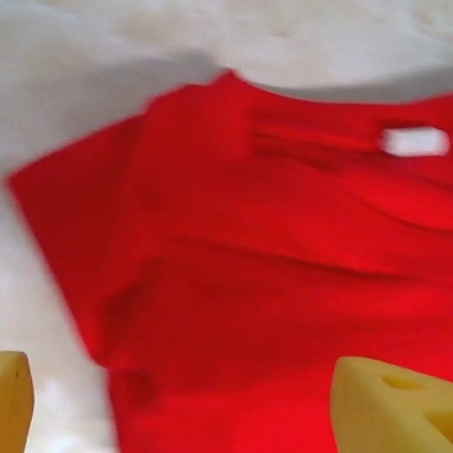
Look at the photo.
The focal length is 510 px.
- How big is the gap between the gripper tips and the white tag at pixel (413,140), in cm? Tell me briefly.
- The distance from the fingertips to the white tag at pixel (413,140) is 16.8 cm.
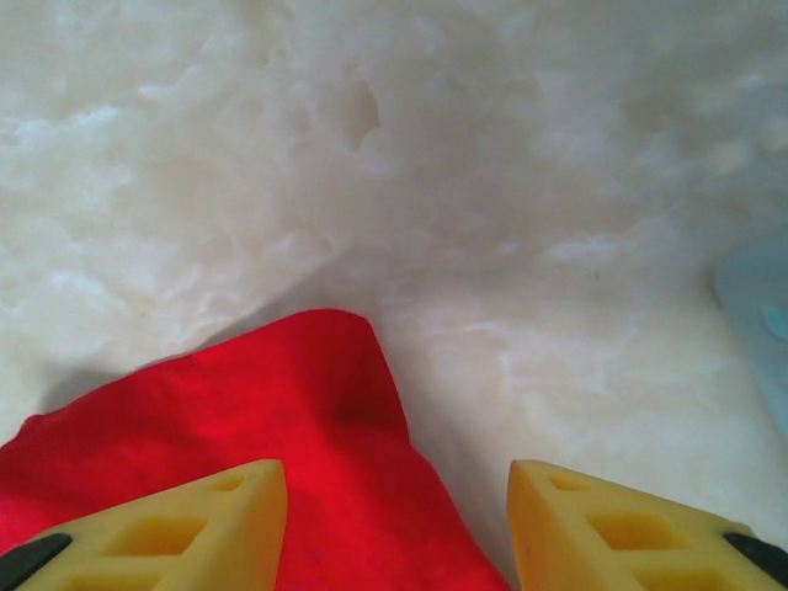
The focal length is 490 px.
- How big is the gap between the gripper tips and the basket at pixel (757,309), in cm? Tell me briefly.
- The distance from the fingertips to the basket at pixel (757,309) is 10.3 cm.
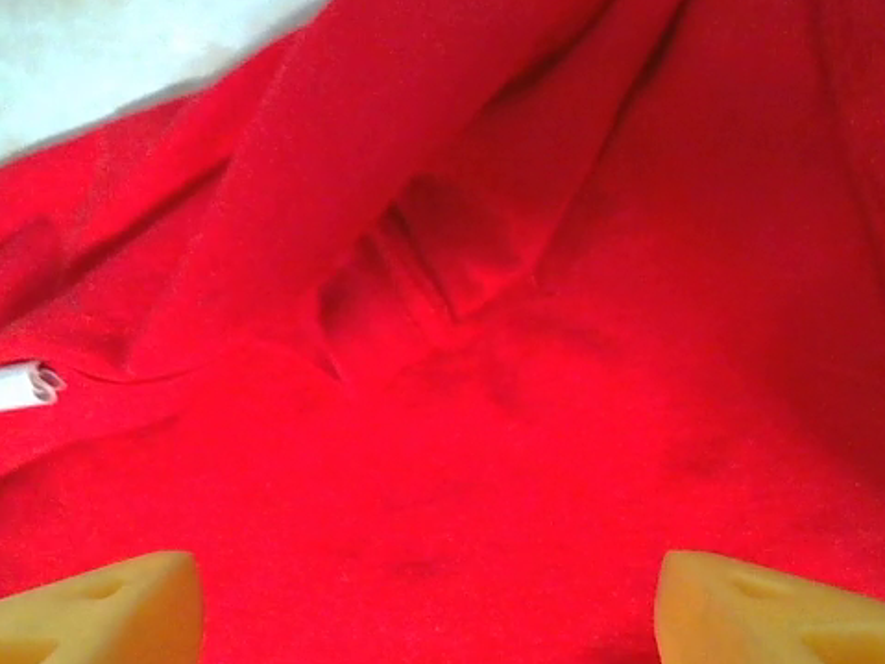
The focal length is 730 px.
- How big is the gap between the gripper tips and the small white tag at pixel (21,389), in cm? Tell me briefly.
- The distance from the fingertips to the small white tag at pixel (21,389) is 12.6 cm.
